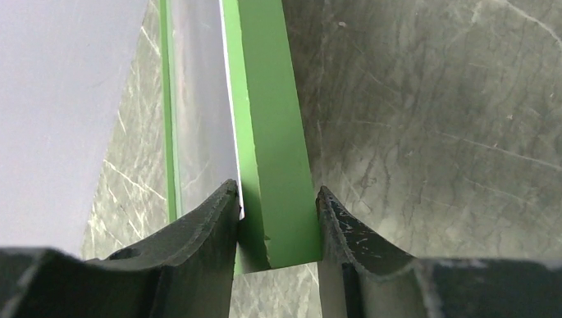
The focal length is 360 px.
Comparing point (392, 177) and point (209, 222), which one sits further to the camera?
point (392, 177)

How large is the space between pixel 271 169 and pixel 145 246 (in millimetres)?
50

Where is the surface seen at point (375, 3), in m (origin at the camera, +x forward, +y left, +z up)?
(0.268, -0.073, 0.121)

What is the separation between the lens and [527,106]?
0.625ft

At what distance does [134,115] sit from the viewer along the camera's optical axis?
569 millimetres

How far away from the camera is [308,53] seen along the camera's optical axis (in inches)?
12.34

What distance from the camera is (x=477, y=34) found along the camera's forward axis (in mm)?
213

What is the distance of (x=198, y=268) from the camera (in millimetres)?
81

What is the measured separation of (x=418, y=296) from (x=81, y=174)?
70.5 centimetres

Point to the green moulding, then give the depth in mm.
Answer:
(272, 138), 125 mm

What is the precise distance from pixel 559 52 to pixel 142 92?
528mm

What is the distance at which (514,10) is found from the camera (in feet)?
0.653

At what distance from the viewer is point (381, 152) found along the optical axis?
0.253 meters

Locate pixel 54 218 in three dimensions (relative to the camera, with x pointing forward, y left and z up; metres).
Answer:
(0.643, 0.401, -0.105)

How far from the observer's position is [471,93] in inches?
8.36

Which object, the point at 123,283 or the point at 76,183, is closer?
the point at 123,283

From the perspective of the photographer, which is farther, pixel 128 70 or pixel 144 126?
pixel 128 70

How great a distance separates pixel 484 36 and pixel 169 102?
36.5 cm
